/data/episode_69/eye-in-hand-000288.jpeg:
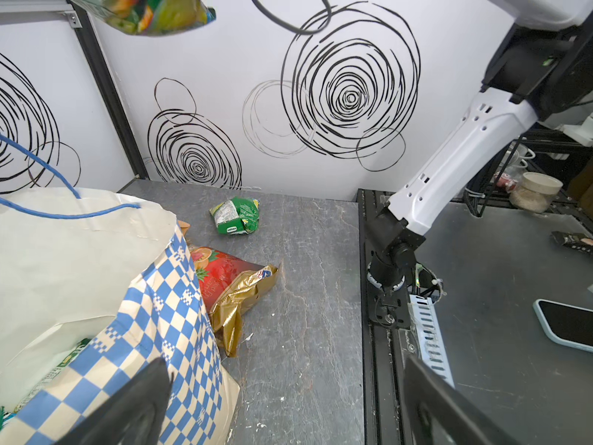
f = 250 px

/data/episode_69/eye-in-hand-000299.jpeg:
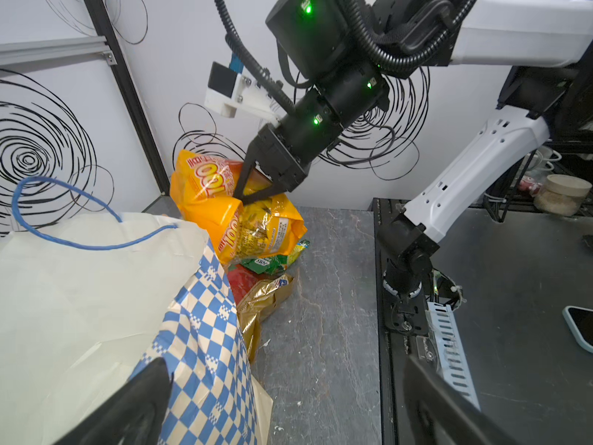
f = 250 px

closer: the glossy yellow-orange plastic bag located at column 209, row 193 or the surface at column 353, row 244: the glossy yellow-orange plastic bag located at column 209, row 193
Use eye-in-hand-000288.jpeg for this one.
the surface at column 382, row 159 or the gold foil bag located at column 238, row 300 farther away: the surface at column 382, row 159
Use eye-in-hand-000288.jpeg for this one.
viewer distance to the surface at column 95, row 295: 0.327 meters
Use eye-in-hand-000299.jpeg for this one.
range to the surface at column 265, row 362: 0.406 meters
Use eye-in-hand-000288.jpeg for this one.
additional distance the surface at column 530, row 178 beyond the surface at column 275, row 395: 0.312 meters
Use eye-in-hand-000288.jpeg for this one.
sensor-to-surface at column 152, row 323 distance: 0.171 meters
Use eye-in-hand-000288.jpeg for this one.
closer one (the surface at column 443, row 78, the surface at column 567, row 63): the surface at column 567, row 63
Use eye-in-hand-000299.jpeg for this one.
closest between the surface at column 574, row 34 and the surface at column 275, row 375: the surface at column 574, row 34
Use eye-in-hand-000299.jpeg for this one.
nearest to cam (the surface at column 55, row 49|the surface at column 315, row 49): the surface at column 315, row 49
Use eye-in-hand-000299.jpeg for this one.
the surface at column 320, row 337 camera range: 0.434 meters
